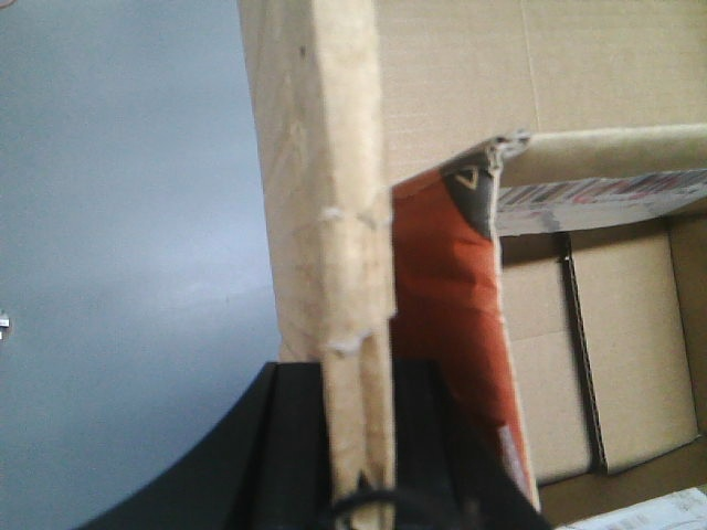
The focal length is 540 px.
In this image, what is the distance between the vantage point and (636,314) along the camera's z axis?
0.30 meters

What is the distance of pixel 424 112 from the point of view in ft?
0.93

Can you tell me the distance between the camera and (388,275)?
7.9 cm

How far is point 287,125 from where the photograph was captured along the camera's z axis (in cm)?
10.0

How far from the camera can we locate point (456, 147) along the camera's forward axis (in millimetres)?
281

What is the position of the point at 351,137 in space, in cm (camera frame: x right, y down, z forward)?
(0.2, -1.4, 7.4)

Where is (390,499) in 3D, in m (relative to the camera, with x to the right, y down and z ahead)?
(0.007, 0.035, 0.073)

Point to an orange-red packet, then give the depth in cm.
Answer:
(447,310), 12.4 cm

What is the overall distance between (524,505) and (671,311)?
0.29 m

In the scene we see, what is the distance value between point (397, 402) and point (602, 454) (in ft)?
0.83

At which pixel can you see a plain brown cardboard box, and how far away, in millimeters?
(322, 166), 78 millimeters

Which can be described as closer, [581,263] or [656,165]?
[656,165]

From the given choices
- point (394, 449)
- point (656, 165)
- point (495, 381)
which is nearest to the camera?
point (394, 449)

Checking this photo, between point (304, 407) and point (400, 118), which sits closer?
point (304, 407)

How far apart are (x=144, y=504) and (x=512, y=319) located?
0.25m

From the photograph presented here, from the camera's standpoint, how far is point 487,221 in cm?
11.8

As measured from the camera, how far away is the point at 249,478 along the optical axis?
75mm

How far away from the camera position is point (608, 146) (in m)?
0.15
